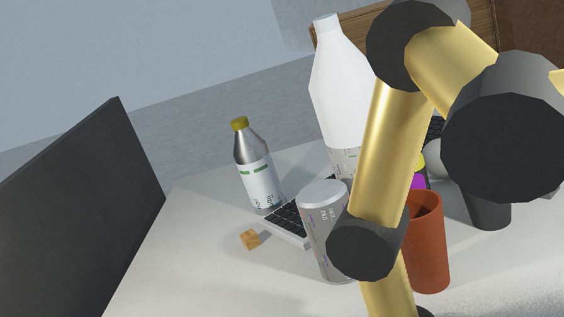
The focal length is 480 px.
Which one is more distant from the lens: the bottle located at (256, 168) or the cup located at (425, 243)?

The bottle

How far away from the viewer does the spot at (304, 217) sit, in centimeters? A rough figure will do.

59 centimeters

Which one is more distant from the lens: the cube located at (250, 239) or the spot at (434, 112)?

The spot at (434, 112)

